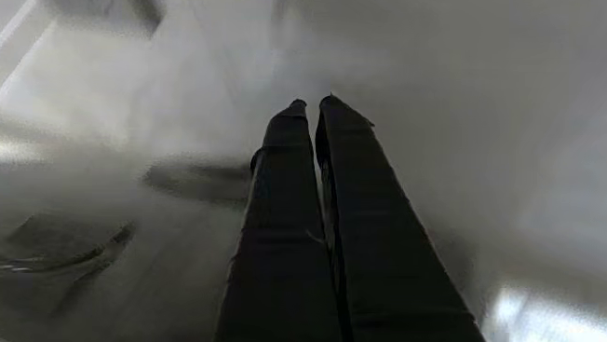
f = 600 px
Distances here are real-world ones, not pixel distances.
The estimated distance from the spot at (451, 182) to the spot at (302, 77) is 0.137m.
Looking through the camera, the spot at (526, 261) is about 0.477m away.
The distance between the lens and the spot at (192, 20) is 0.418m.
